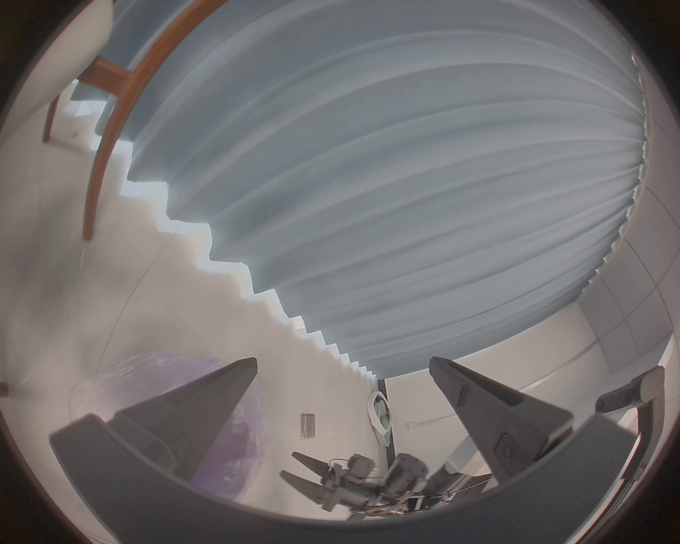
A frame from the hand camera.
Give the depth of pixel (348, 364) relative to the camera. Use cm. Reply in plain English.

Approximately 134.5 centimetres.

What's the camera depth reading for pixel (454, 323)? Use cm. Reply in plain English.

Approximately 102.0 centimetres.

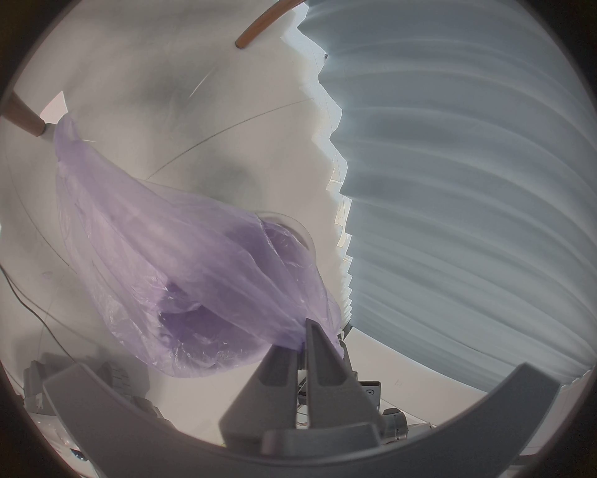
Give the depth of pixel (175, 187) relative to the camera. Use cm. Reply in plain English.

Approximately 25.4 centimetres.

What's the camera depth reading for pixel (413, 333)? Use cm. Reply in plain English.

Approximately 97.0 centimetres.

